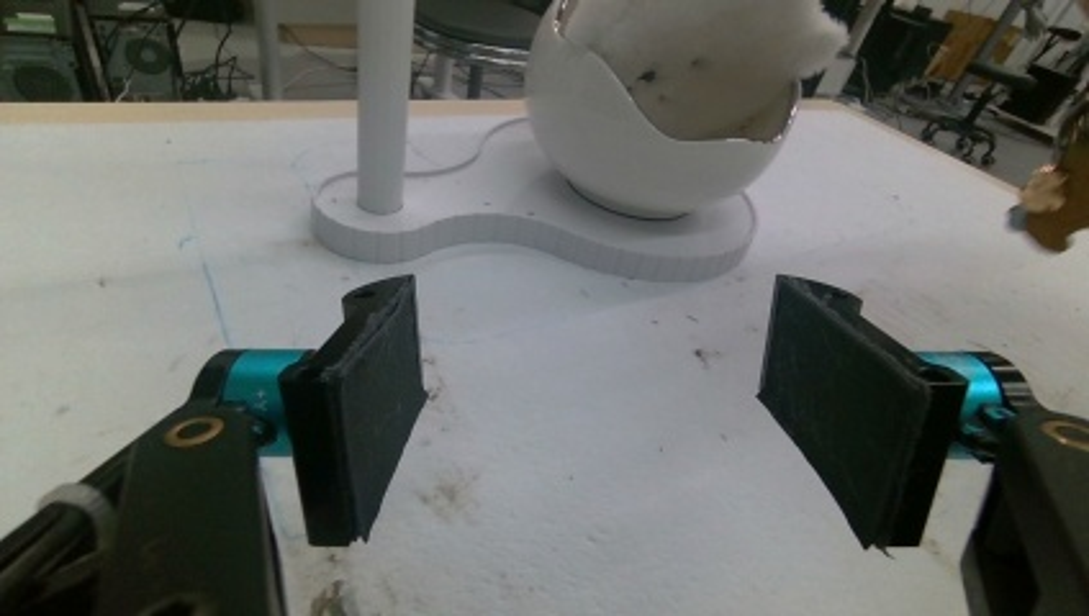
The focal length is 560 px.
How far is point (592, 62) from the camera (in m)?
0.238
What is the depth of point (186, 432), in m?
0.065
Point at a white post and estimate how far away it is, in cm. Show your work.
Pixel: (383, 44)
Edge pixels: (360, 106), (407, 106)
Span in the image = 407 - 360 = 47 px
True span ≈ 1.8 cm
Depth = focal length · true span / span in the image = 560 · 1.8 / 47 = 21.4 cm
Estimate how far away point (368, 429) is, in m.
0.080
